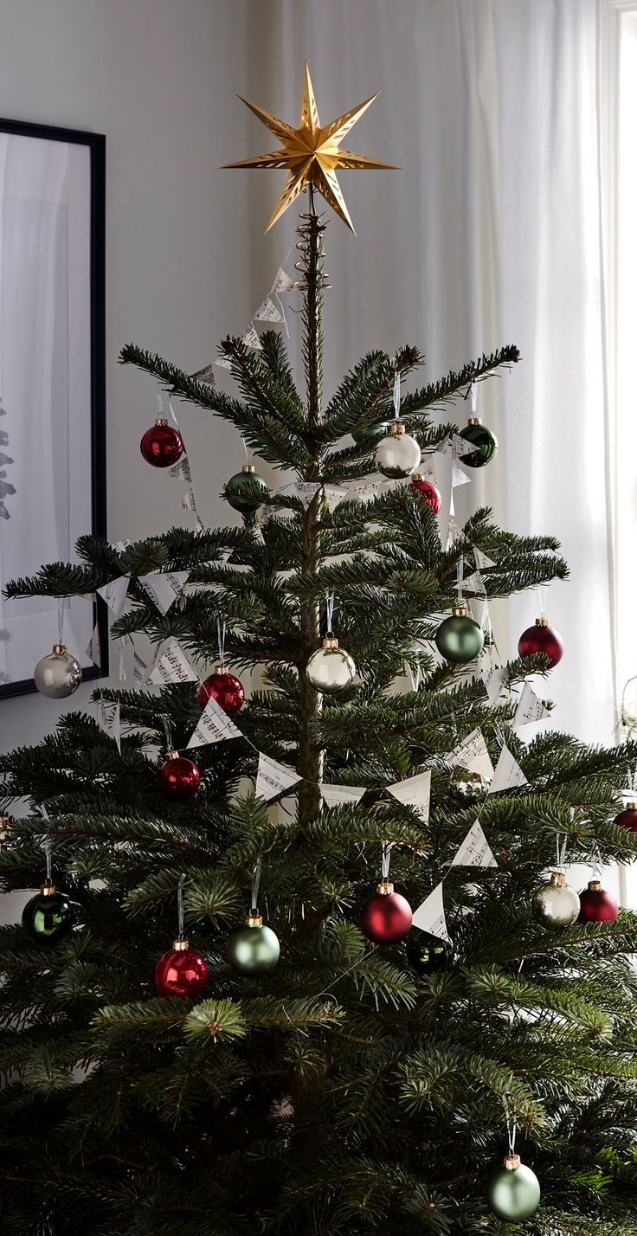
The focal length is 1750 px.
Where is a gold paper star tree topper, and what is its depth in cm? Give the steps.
Pixel: (311, 152)
Endpoints: (305, 61), (354, 234)
Size in pixels = √((354 - 305)² + (234 - 61)²) = 180 px
Actual size ≈ 23.0 cm
Depth = focal length × actual size / size in pixels = 1750 × 23.0 / 180 = 223.6 cm
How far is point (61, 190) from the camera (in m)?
2.956
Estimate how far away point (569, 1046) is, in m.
2.034
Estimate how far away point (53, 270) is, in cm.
294.4
